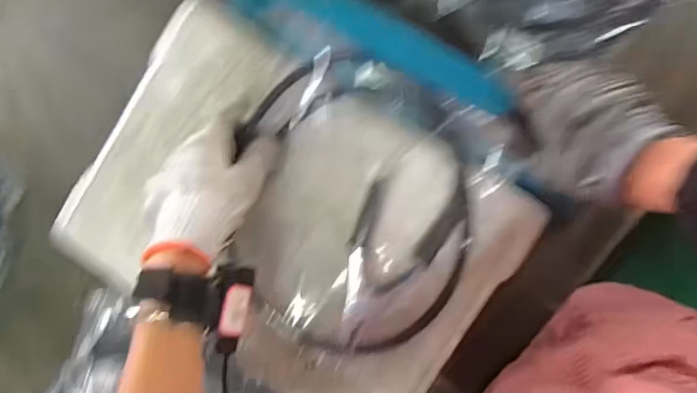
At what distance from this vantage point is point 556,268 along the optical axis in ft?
1.635

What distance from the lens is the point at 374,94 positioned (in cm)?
45.4

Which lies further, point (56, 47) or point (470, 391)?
point (56, 47)

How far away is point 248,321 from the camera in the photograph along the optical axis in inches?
18.15

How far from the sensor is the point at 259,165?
42.4 cm

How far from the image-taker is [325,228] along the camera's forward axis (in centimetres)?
46.7

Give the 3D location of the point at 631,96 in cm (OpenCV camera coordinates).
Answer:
(19.4, -6.9, 34.2)

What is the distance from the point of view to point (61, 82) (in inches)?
23.85

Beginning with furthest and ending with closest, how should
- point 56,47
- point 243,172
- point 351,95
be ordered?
1. point 56,47
2. point 351,95
3. point 243,172

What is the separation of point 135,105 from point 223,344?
26.4 centimetres

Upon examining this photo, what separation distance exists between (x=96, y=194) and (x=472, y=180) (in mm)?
369

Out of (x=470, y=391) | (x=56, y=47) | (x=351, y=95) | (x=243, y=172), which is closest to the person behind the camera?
(x=243, y=172)

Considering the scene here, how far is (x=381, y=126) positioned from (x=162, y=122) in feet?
0.744

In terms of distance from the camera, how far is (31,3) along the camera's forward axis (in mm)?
597

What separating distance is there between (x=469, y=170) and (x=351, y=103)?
0.122 meters

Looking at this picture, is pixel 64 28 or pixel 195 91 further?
pixel 64 28

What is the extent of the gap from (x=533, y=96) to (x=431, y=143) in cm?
10.5

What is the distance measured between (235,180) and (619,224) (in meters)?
0.359

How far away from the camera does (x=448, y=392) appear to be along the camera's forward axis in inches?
19.71

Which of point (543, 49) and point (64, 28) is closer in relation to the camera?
point (543, 49)

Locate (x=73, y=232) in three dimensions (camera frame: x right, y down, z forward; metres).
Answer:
(-0.276, 0.036, 0.502)

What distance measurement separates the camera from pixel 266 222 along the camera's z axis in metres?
0.462

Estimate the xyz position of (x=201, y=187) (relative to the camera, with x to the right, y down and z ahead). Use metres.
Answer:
(-0.111, -0.007, 0.376)
